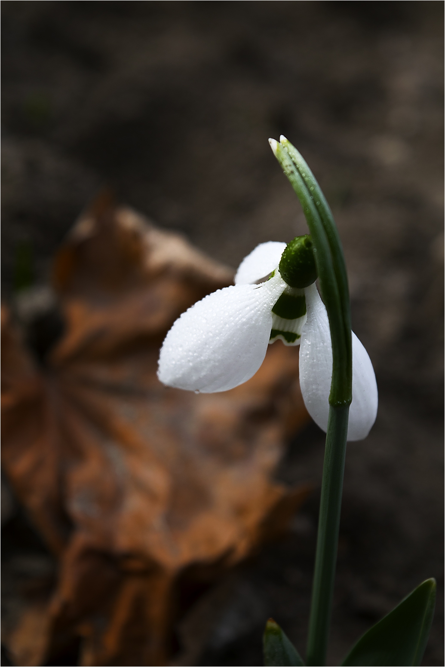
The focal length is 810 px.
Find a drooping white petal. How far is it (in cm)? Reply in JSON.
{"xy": [323, 373], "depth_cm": 11.7}
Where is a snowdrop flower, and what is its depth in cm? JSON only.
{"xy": [257, 325], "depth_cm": 11.5}
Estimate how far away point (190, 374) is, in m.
0.116
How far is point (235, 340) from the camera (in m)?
0.115
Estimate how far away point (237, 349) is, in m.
0.115
